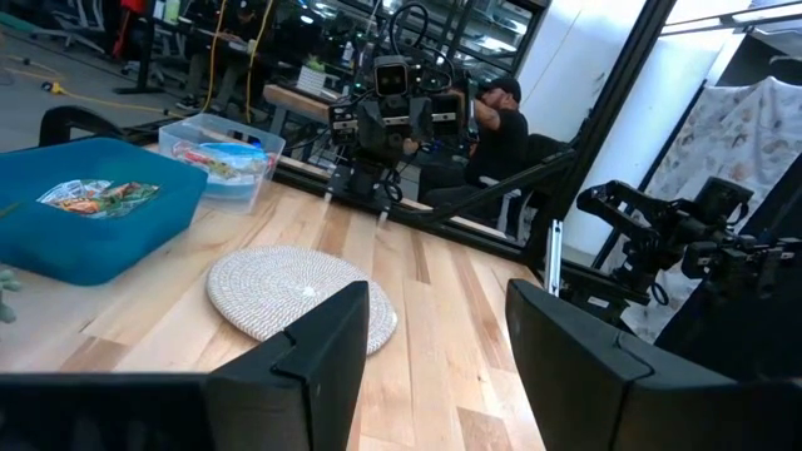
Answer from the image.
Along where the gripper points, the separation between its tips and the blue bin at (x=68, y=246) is 18.7 cm.
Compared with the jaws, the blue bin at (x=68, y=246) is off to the left.
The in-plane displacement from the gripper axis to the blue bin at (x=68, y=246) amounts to 26.8 cm left and 6.1 cm down.
